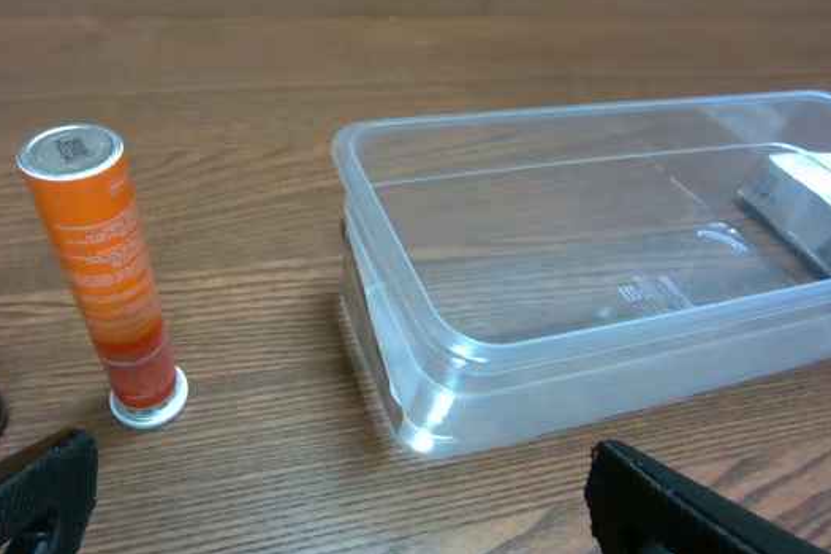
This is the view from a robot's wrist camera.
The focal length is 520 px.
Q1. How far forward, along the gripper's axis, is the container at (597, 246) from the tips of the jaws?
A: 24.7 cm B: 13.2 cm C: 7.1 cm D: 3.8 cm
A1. A

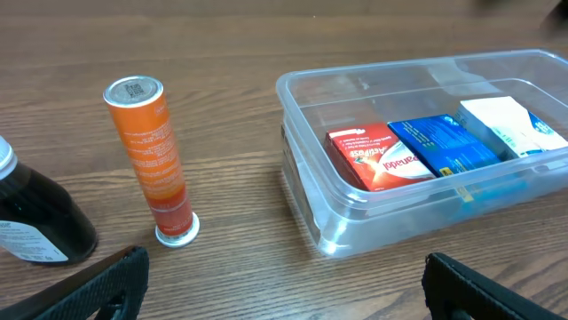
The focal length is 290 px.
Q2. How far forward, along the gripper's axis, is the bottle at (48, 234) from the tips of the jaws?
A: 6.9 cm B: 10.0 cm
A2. A

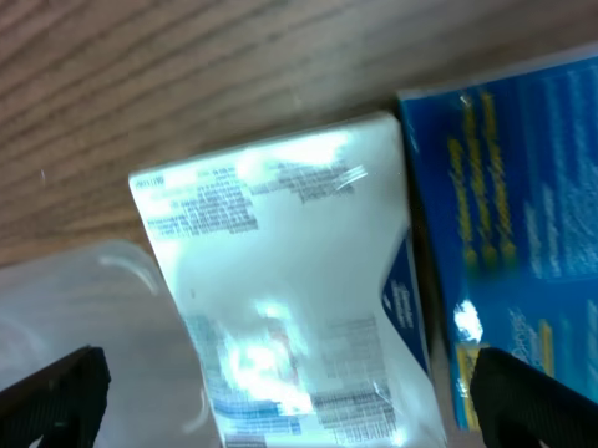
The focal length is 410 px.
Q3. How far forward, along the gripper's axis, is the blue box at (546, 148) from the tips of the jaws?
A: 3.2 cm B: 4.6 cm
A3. A

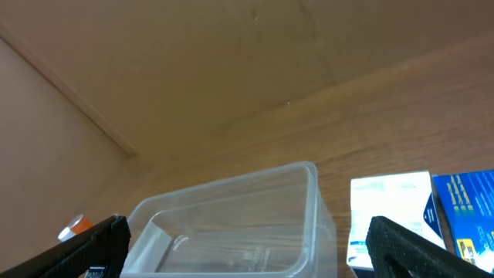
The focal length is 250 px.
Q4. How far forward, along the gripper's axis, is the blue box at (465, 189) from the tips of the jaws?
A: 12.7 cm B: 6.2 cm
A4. A

